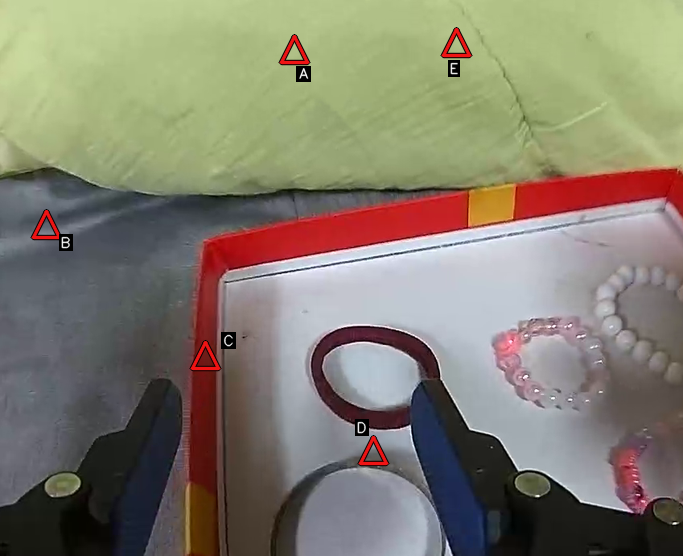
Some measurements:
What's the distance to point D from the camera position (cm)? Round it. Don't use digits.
eighteen centimetres

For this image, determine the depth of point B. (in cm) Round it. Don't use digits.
thirty centimetres

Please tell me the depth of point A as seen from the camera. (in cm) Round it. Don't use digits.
twenty-one centimetres

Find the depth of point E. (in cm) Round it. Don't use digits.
twenty-one centimetres

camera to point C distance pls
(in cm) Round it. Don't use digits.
twenty centimetres

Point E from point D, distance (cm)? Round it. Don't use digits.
eighteen centimetres

